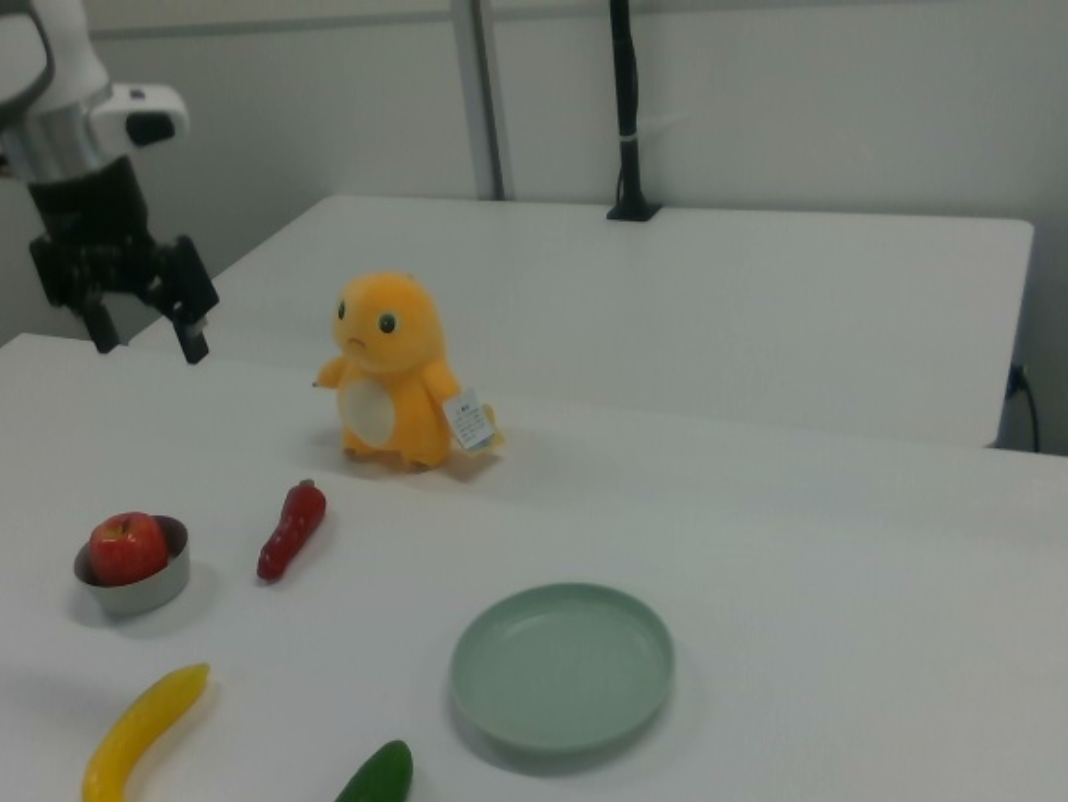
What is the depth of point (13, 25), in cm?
69.2
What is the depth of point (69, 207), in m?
0.807
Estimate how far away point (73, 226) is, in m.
0.815
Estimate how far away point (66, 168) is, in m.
0.783
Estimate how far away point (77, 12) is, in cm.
75.9
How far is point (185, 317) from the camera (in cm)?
86.9
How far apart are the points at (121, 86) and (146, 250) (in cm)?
11.8
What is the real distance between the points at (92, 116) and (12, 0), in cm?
9.6
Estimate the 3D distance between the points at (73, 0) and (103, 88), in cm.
5.8
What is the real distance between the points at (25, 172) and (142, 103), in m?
0.095
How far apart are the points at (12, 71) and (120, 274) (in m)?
0.186
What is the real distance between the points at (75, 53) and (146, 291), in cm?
17.6
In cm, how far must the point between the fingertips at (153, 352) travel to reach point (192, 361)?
5.0
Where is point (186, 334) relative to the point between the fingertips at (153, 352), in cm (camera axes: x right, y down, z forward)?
3.8, -1.1, -4.2
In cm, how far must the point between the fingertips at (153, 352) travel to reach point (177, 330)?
5.8
